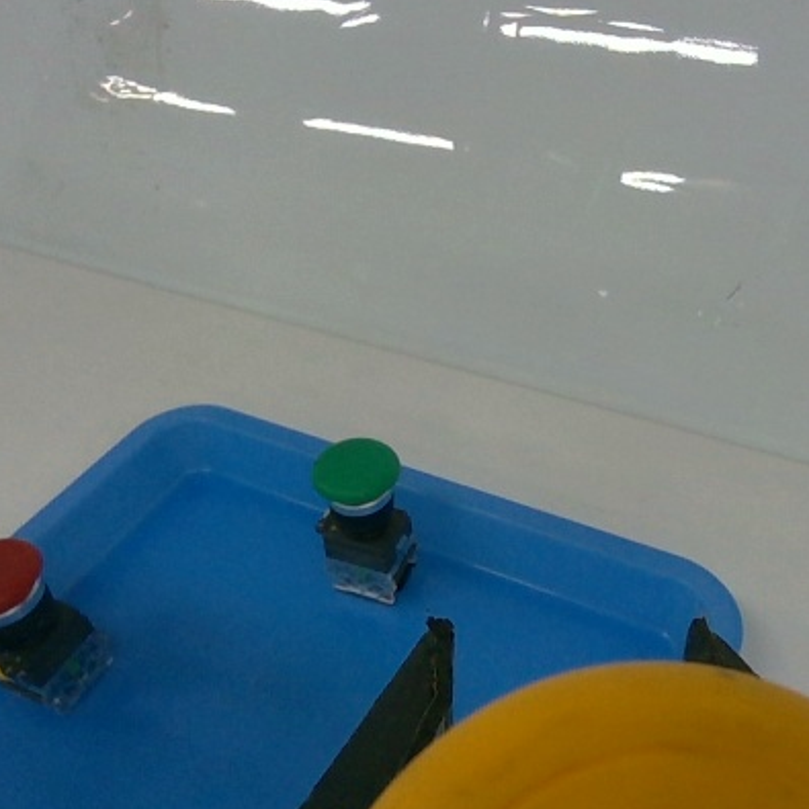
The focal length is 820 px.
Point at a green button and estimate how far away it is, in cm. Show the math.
Location: (357, 472)
Edge pixels: (314, 472), (398, 472)
Apparent size = 398 − 314 = 84 px
Real size ≈ 3.6 cm
Distance = focal length × real size ÷ apparent size = 820 × 3.6 ÷ 84 = 35.1 cm
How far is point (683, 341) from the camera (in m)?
0.48
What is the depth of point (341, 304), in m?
0.57
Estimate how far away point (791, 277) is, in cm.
44.3
